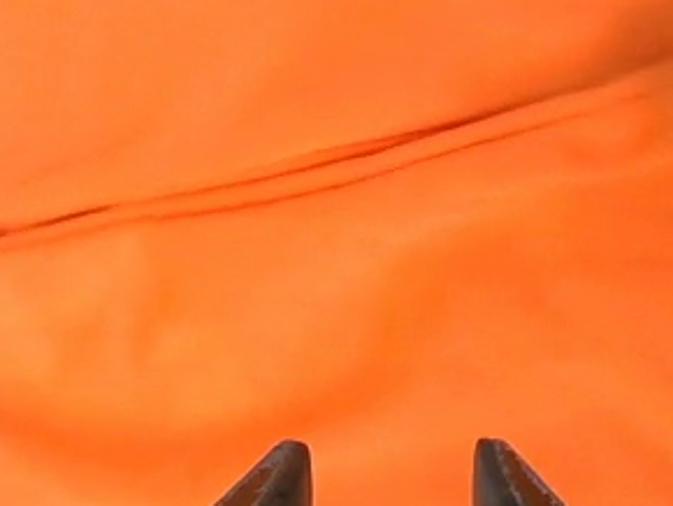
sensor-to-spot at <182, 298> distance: 0.275 m.
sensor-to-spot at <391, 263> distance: 0.232 m.
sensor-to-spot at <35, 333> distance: 0.325 m.
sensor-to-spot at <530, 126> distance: 0.202 m.
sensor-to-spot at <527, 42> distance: 0.198 m.
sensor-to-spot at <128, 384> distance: 0.302 m.
